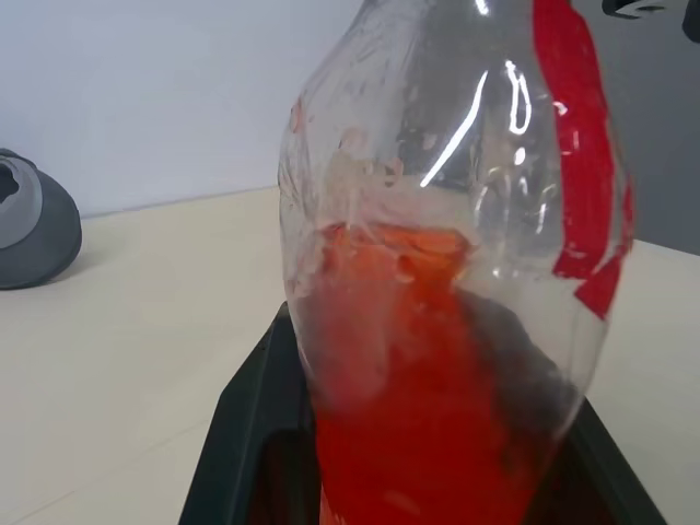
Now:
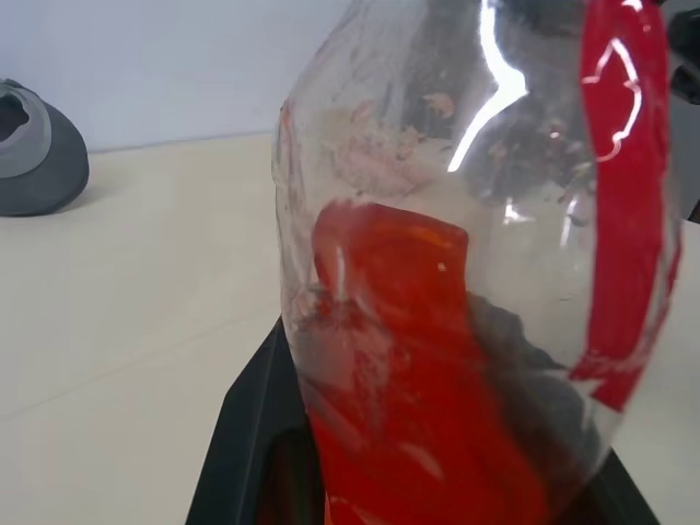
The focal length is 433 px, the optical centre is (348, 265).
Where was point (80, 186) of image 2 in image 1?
[72, 254]
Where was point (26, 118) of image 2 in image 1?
[16, 187]
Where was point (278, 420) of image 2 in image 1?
on the gripper
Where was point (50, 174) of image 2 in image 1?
[41, 243]
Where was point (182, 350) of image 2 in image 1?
[182, 439]
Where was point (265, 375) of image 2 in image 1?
on the gripper
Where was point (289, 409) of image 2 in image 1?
on the gripper
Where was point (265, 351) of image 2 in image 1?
on the gripper
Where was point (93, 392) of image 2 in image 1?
[76, 502]
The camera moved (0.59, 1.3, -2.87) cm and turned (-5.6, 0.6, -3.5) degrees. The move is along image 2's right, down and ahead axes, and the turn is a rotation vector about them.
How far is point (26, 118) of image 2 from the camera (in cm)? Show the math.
Match in image 1: (16, 187)
Lens distortion: small
With the camera's turn undone = (16, 187) rotated by (5.6, -0.6, 3.5) degrees = (7, 120)
Disparity in x = 7 − 26 = -19 px
Pixels from centre = 7 − 348 = -341 px
Depth = (focal length × move right − pixels from centre × move ahead) / disparity = (433 × 0.59 − (-341) × (-2.87)) / (-19) = (255.47 − 978.67) / (-19) = -723.2 / (-19) = 38.1 cm
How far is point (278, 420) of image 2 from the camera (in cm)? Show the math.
Match in image 1: it moves with the camera, so can't triangulate
Depth by eye ≈ 6.1 cm
